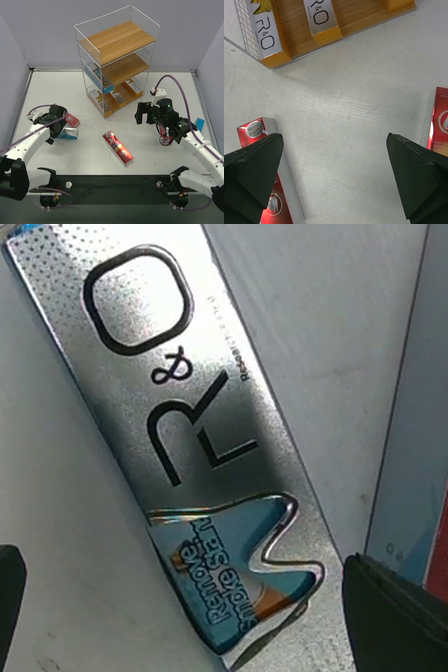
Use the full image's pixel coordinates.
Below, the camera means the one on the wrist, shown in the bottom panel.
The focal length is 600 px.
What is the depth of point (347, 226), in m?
0.189
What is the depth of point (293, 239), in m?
0.188
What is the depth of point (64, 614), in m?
0.212
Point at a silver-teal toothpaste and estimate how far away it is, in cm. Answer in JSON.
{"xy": [202, 498], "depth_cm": 16.6}
